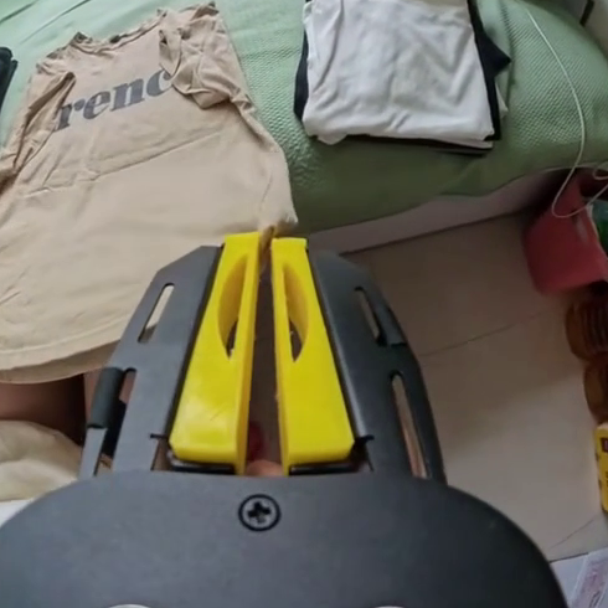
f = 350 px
Question: Looking at this photo, what's the depth of point (391, 47) in cm?
Answer: ~38.1 centimeters.

Question: Looking at this photo, what's the depth of point (379, 11) in cm?
Answer: ~38.2 centimeters.

Question: Looking at this photo, what's the depth of point (380, 102) in cm?
Answer: ~38.8 centimeters.

Question: Looking at this photo, what's the depth of point (15, 13) in cm?
Answer: ~59.9 centimeters.

